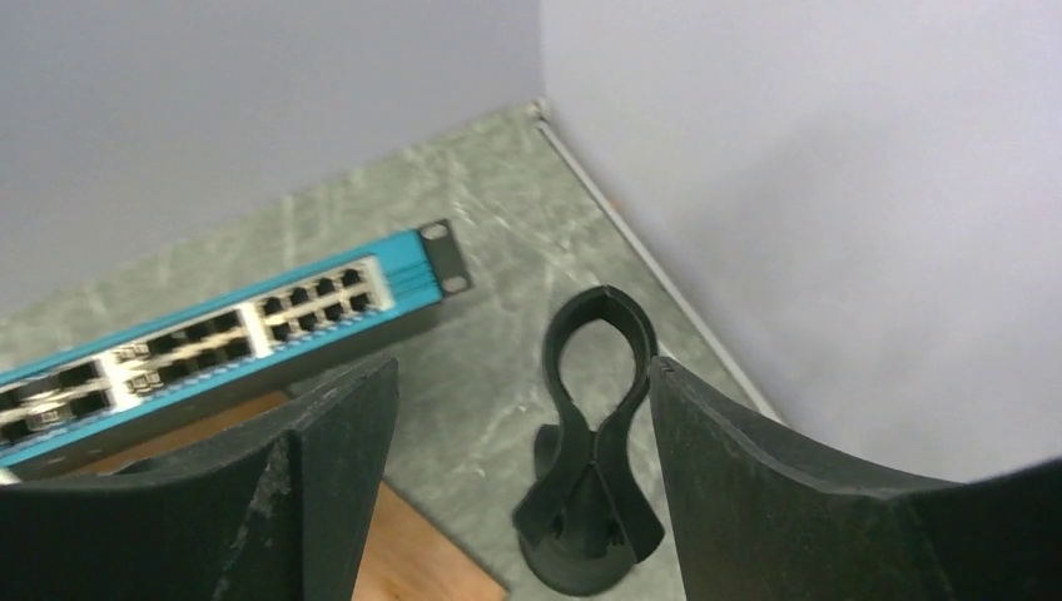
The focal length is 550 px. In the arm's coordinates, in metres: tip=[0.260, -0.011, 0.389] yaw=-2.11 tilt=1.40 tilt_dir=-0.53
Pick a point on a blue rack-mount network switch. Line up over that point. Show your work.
Blue rack-mount network switch: at (94, 400)
Where the gripper would land: (563, 537)
Error right in the image ≈ -0.220 m
Error up in the image ≈ 0.030 m
Image right, in the arm's axes = (cos(yaw), sin(yaw)) = (cos(-2.11), sin(-2.11)) = (-0.513, -0.858)
Image up, in the arm's axes = (-sin(yaw), cos(yaw)) = (0.858, -0.513)
Move = error right × image right + error up × image up = -0.220 × (-0.513, -0.858) + 0.030 × (0.858, -0.513) = (0.139, 0.173) m
Goal = tip + move = (0.260, -0.011) + (0.139, 0.173) = (0.399, 0.162) m
Length of the move = √(0.139² + 0.173²) = 0.222 m
Lined up to begin with (within 0.02 m)? 0.222 ≥ 0.02, so no
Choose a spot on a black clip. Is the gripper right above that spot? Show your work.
Black clip: at (587, 525)
Where the gripper would land: (563, 537)
Error right in the image ≈ 0.018 m
Error up in the image ≈ -0.031 m (measured parallel to the ground, though from here the point appears above the landing spot)
Image right, in the arm's axes = (cos(yaw), sin(yaw)) = (cos(-2.11), sin(-2.11)) = (-0.513, -0.858)
Image up, in the arm's axes = (-sin(yaw), cos(yaw)) = (0.858, -0.513)
Move = error right × image right + error up × image up = 0.018 × (-0.513, -0.858) + (-0.031) × (0.858, -0.513) = (-0.036, 0.000) m
Goal = tip + move = (0.260, -0.011) + (-0.036, 0.000) = (0.224, -0.011) m
Length of the move = √((-0.036)² + 0.000²) = 0.036 m
Lined up (within 0.02 m)? 0.036 ≥ 0.02, so no
